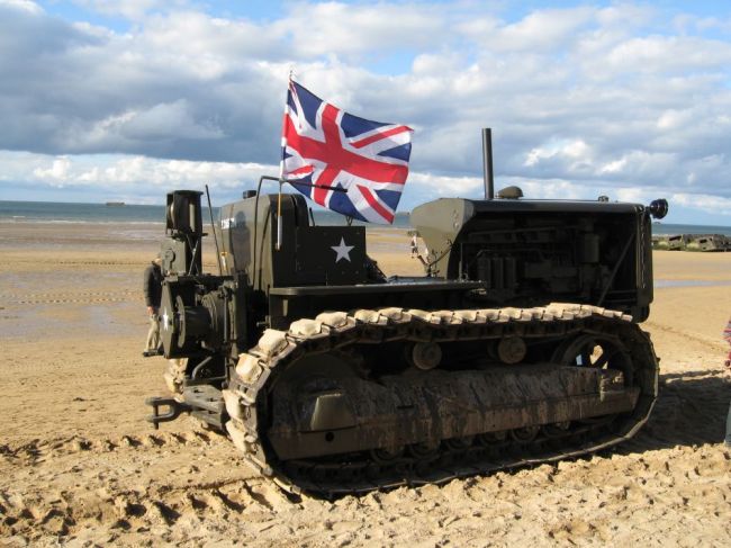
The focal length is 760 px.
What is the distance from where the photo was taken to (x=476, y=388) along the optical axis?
22.5 feet

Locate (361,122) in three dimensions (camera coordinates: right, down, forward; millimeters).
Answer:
(-38, -1454, 7266)

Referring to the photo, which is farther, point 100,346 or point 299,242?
point 100,346

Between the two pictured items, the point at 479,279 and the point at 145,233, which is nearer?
the point at 479,279

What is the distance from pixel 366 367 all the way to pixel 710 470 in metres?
3.24

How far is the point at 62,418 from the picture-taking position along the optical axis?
841cm

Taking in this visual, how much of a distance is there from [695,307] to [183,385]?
15524mm

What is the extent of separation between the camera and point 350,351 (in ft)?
21.4

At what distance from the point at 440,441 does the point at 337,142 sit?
2.93 meters

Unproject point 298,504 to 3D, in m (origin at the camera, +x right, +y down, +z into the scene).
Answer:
(-0.53, 1.81, 5.96)

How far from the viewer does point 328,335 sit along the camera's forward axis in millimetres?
5852

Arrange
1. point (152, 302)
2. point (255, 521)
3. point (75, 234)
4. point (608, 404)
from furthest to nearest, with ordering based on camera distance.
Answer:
point (75, 234) > point (152, 302) > point (608, 404) > point (255, 521)

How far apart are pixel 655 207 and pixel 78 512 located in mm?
6906

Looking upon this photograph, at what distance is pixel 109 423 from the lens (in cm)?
823

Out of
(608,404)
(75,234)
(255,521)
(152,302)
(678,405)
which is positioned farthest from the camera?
(75,234)

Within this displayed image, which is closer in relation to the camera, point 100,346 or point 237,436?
point 237,436

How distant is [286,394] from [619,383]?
11.1 ft

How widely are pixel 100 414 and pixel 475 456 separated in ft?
14.3

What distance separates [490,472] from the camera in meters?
6.71

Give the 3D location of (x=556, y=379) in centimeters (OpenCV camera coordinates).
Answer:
(182, 101, 723)

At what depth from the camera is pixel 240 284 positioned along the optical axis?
6.54 metres

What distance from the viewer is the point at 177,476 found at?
6.60 meters

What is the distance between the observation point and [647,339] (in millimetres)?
7469
